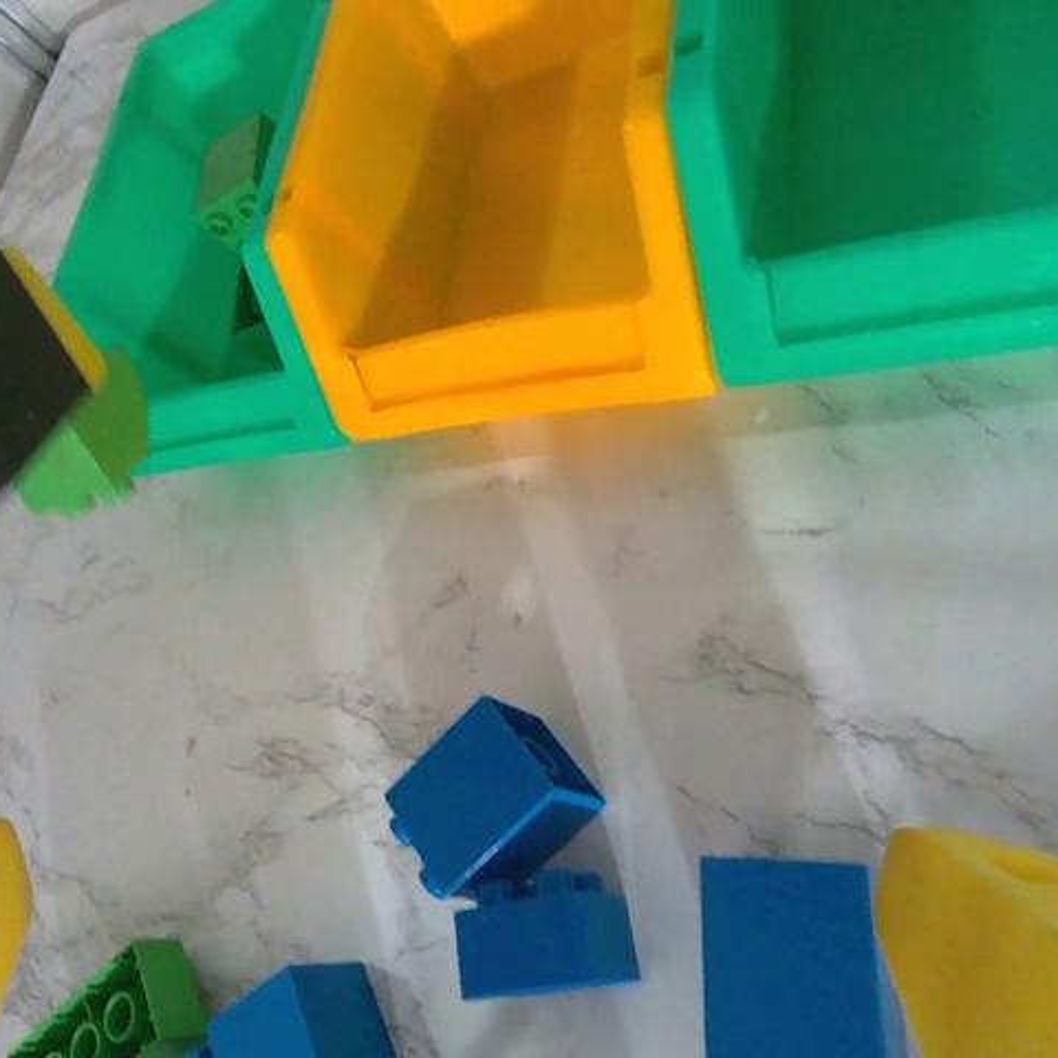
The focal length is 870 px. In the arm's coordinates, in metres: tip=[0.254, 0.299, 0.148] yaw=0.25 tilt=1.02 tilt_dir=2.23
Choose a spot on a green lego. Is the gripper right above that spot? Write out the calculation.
Green lego: at (82, 468)
Spot straight below the gripper: (737, 918)
Gap right in the picture ≈ -0.123 m
Gap up in the picture ≈ 0.102 m
Picture right, in the arm's axes = (cos(yaw), sin(yaw)) = (cos(0.25), sin(0.25)) = (0.969, 0.247)
Picture up, in the arm's axes = (-sin(yaw), cos(yaw)) = (-0.247, 0.969)
Move = gap right × picture right + gap up × picture up = -0.123 × (0.969, 0.247) + 0.102 × (-0.247, 0.969) = (-0.144, 0.068) m
New position = tip + move = (0.254, 0.299) + (-0.144, 0.068) = (0.110, 0.367) m
Distance to move = √((-0.144)² + 0.068²) = 0.159 m
Lined up (within 0.02 m)? 0.159 ≥ 0.02, so no
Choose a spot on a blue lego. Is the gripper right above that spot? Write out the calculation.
Blue lego: at (499, 794)
Spot straight below the gripper: (737, 918)
Gap right in the picture ≈ -0.052 m
Gap up in the picture ≈ 0.029 m
Picture right, in the arm's axes = (cos(yaw), sin(yaw)) = (cos(0.25), sin(0.25)) = (0.969, 0.247)
Picture up, in the arm's axes = (-sin(yaw), cos(yaw)) = (-0.247, 0.969)
Move = gap right × picture right + gap up × picture up = -0.052 × (0.969, 0.247) + 0.029 × (-0.247, 0.969) = (-0.058, 0.015) m
New position = tip + move = (0.254, 0.299) + (-0.058, 0.015) = (0.196, 0.314) m
Distance to move = √((-0.058)² + 0.015²) = 0.060 m
Lined up (within 0.02 m)? 0.060 ≥ 0.02, so no
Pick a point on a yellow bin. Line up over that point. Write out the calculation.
Yellow bin: at (479, 236)
Spot straight below the gripper: (737, 918)
Gap right in the picture ≈ -0.066 m
Gap up in the picture ≈ 0.232 m
Picture right, in the arm's axes = (cos(yaw), sin(yaw)) = (cos(0.25), sin(0.25)) = (0.969, 0.247)
Picture up, in the arm's axes = (-sin(yaw), cos(yaw)) = (-0.247, 0.969)
Move = gap right × picture right + gap up × picture up = -0.066 × (0.969, 0.247) + 0.232 × (-0.247, 0.969) = (-0.121, 0.209) m
New position = tip + move = (0.254, 0.299) + (-0.121, 0.209) = (0.133, 0.508) m
Distance to move = √((-0.121)² + 0.209²) = 0.241 m
Lined up before the move (within 0.02 m)? 0.241 ≥ 0.02, so no
